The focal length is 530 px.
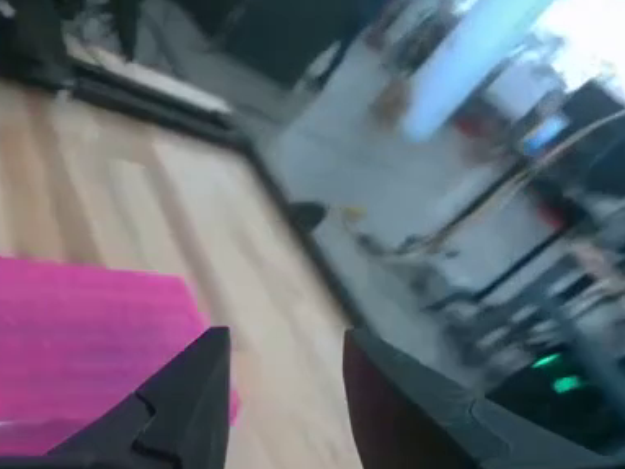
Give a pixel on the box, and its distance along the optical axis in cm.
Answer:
[25,352], 26.7 cm

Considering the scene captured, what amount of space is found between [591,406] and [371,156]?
2.781 meters

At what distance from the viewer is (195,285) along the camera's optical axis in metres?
0.518

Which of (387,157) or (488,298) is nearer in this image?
(488,298)

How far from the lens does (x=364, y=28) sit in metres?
5.014

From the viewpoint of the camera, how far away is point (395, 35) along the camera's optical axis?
4896mm

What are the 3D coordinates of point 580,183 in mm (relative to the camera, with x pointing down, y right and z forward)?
(-272, 1443, 3126)

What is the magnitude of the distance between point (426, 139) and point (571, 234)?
1784mm

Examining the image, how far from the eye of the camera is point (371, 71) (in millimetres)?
4992

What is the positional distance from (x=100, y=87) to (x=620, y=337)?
9.633 ft

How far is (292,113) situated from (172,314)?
4371 mm

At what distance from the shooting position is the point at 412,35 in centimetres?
483.2

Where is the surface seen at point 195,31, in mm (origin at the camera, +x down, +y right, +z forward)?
(-1706, -1001, 4431)

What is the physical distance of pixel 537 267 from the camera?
10.826ft

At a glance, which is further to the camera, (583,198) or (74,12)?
(583,198)

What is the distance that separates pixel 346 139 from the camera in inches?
191.41

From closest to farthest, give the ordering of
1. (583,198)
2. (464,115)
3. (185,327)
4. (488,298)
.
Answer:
(185,327)
(583,198)
(488,298)
(464,115)

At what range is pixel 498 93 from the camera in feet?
14.551
